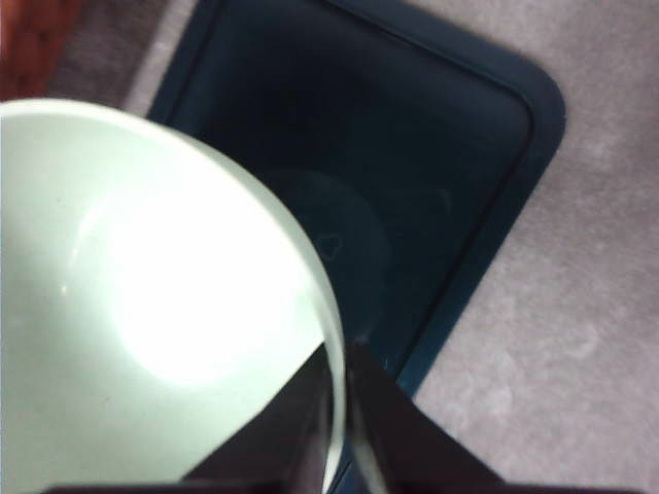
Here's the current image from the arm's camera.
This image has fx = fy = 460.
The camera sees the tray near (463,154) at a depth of 7.5 inches.
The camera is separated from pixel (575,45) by 7.2 inches.
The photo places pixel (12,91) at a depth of 7.8 inches.
